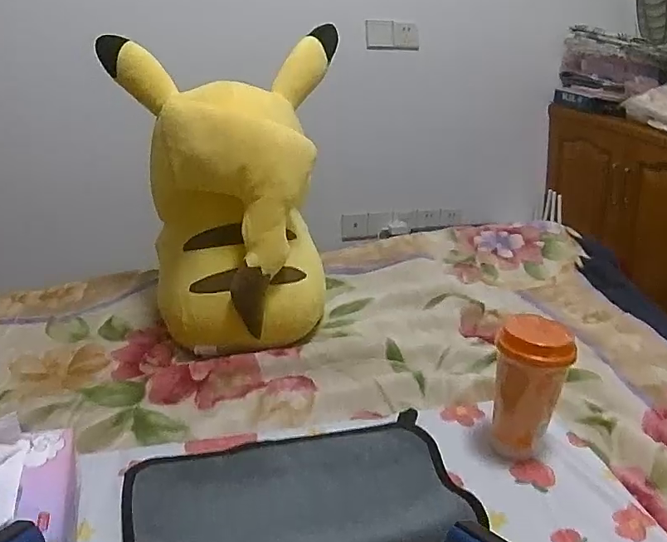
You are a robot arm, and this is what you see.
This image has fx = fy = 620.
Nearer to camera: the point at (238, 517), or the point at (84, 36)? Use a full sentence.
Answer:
Of the point at (238, 517) and the point at (84, 36), the shallower in depth is the point at (238, 517).
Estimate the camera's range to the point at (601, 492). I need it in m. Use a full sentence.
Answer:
The point at (601, 492) has a depth from the camera of 0.54m.
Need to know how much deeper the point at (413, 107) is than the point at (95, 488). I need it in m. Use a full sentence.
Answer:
The extra depth of the point at (413, 107) over the point at (95, 488) is 1.36m.
